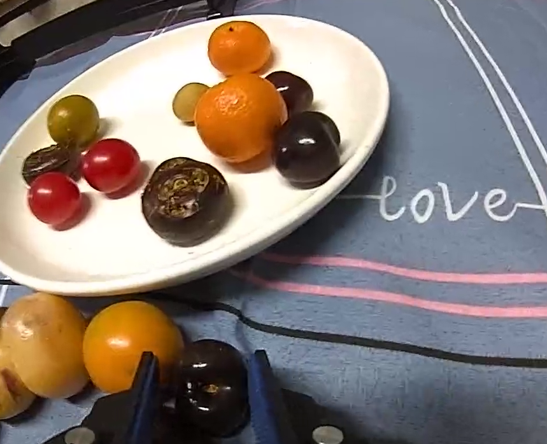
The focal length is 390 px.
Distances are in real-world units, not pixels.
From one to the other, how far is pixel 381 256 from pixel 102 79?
0.858 ft

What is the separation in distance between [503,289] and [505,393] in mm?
40

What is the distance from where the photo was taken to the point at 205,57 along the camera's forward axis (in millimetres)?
288

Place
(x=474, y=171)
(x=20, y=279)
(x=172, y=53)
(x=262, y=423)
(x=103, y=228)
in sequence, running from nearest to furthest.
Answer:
(x=262, y=423) < (x=20, y=279) < (x=474, y=171) < (x=103, y=228) < (x=172, y=53)

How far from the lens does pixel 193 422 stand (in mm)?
110

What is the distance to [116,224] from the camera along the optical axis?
19.4 cm

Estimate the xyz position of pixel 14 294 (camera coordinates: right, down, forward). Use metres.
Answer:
(-0.146, 0.039, 0.184)

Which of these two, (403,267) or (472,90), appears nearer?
(403,267)

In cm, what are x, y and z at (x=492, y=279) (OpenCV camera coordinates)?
(8.7, 2.0, 13.6)

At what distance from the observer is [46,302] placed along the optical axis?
13.1 cm

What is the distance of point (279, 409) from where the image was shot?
0.08 metres

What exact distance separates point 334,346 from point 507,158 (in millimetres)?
128

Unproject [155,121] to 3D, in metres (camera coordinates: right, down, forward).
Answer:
(-0.079, -0.071, 0.255)

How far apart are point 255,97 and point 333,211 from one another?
63 millimetres

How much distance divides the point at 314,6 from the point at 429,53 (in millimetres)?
144

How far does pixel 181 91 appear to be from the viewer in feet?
0.75

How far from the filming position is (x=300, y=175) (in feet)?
0.56

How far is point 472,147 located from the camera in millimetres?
180

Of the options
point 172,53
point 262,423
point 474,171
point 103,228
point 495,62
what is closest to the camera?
point 262,423

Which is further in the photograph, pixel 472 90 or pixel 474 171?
pixel 472 90

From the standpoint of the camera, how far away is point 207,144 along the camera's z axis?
18.6cm

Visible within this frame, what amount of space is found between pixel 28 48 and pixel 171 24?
20.3 cm

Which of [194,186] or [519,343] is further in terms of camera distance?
[194,186]
